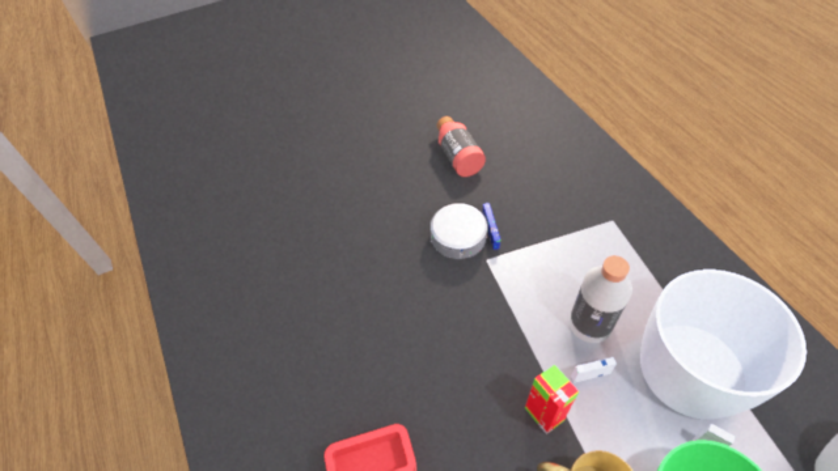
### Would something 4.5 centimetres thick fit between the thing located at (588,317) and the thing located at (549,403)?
yes

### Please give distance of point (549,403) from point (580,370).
about 9.0 centimetres

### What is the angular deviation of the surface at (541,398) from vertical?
about 1°

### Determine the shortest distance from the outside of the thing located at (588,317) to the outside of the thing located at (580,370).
about 3.6 centimetres

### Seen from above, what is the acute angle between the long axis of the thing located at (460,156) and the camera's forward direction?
about 19°

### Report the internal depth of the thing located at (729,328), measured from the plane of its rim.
about 11.3 centimetres

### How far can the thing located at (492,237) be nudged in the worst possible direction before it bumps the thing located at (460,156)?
about 8.3 centimetres

